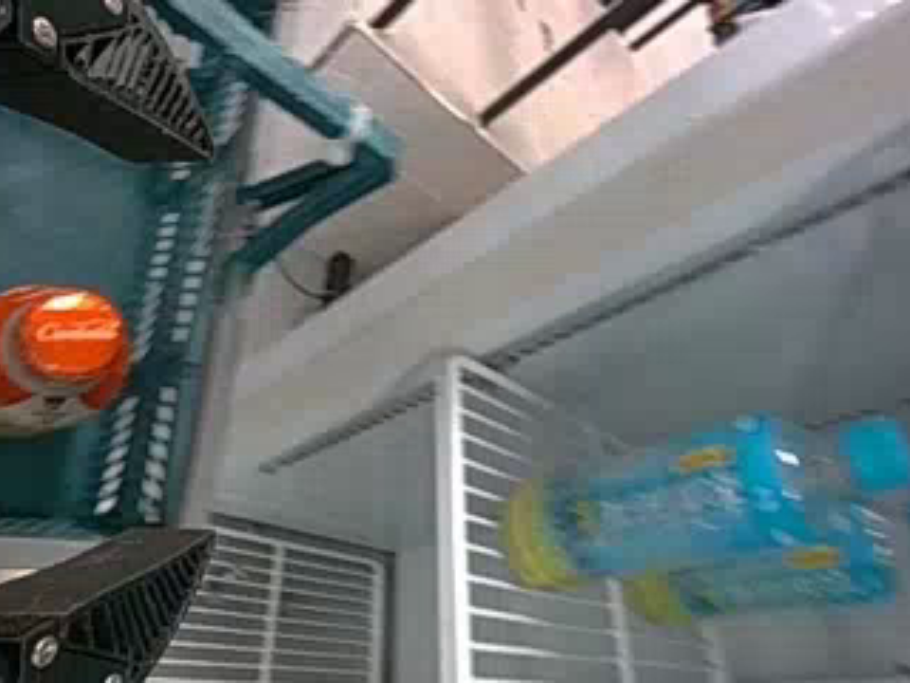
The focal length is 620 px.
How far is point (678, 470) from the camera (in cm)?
30.2
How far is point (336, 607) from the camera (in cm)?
81.4
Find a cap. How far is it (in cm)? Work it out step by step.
Pixel: (874, 445)
Endpoints: (878, 419), (878, 493)
Apparent span = 493 − 419 = 74 px
Physical span ≈ 3.2 cm
Distance from the camera = focal length × physical span / apparent span = 620 × 3.2 / 74 = 26.8 cm
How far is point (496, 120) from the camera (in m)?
1.265
